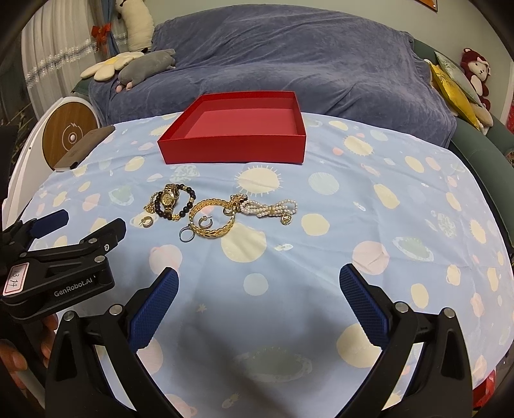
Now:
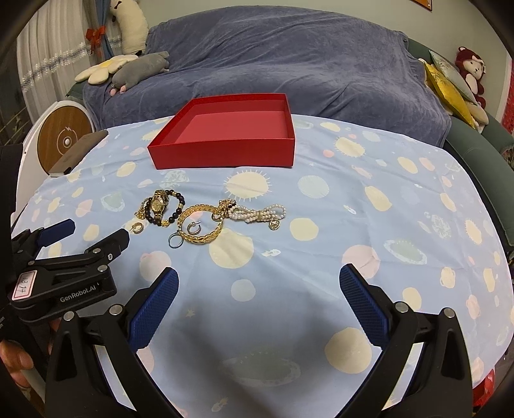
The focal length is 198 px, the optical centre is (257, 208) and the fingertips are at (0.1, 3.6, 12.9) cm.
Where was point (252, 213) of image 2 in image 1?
[264, 208]
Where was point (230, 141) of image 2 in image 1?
[242, 136]
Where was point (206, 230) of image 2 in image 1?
[218, 224]
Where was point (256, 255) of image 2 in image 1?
[269, 249]
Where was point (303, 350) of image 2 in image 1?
[315, 345]
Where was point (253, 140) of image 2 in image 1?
[265, 136]
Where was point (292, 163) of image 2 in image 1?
[302, 159]
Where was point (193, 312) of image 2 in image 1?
[205, 306]
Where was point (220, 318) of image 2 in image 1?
[232, 313]
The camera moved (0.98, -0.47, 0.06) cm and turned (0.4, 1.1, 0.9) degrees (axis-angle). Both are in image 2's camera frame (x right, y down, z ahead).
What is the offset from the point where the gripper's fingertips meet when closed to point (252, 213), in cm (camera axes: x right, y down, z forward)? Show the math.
Match in image 1: (264, 208)
Lens distortion: small
Without the rotation = (264, 208) rotated by (-0.4, -1.1, -0.9) degrees = (260, 209)
Shift in x = 260 - 252 = 8 px, too small to triangulate
Depth by eye ≈ 23.6 cm
Right of the camera = (x - centre x) · depth / focal length = (252 - 257) · 23.6 / 198 = -0.6 cm
Down from the camera = (y - centre y) · depth / focal length = (213 - 208) · 23.6 / 198 = 0.6 cm
Offset = (right, down, depth) - fingertips = (-0.6, 0.6, 23.6) - (0.1, 3.6, 12.9) = (-0.7, -3.0, 10.7) cm
Between the fingers? no
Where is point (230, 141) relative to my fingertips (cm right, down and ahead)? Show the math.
Match in image 1: (242, 136)
Lens distortion: small
Without the rotation = (242, 136) rotated by (-0.4, -1.1, -0.9) degrees = (237, 138)
Shift in x = 237 - 230 = 7 px, too small to triangulate
Depth by eye ≈ 27.0 cm
Right of the camera ≈ -3.8 cm
Down from the camera ≈ -9.7 cm
Offset = (right, down, depth) - fingertips = (-3.8, -9.7, 27.0) - (0.1, 3.6, 12.9) = (-3.9, -13.3, 14.1) cm
Between the fingers? no
